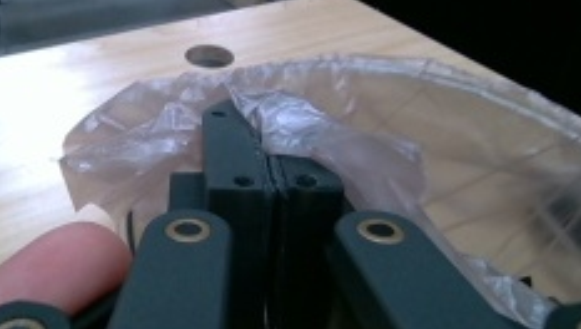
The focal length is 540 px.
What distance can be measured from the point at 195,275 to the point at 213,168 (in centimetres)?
2.6

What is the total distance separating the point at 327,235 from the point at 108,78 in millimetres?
428

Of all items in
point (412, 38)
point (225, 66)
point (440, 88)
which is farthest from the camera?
point (412, 38)

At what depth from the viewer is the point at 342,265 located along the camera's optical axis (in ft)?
0.243

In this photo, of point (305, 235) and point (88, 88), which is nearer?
point (305, 235)

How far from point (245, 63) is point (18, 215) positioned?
270 mm

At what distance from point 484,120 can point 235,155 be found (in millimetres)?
139

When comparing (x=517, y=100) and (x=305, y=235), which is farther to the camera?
(x=517, y=100)

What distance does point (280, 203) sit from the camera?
8.5 centimetres

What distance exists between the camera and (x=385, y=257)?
0.234ft

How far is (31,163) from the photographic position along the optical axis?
0.369 meters

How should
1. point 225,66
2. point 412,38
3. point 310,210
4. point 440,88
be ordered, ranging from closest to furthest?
point 310,210
point 440,88
point 225,66
point 412,38

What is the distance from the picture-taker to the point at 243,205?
8.2cm

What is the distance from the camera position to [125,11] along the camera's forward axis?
1997 millimetres

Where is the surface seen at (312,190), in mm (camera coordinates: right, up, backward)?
(3, -4, -83)

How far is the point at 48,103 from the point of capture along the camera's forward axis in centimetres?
42.6

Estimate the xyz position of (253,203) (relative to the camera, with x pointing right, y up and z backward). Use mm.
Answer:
(-6, -6, -82)

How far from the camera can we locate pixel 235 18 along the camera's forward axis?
1.989 feet

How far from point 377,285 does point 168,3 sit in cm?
220.4

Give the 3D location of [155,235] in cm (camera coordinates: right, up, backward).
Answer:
(-1.8, -0.9, -7.0)

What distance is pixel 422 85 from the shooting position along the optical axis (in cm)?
20.4

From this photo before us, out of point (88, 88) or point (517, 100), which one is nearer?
point (517, 100)
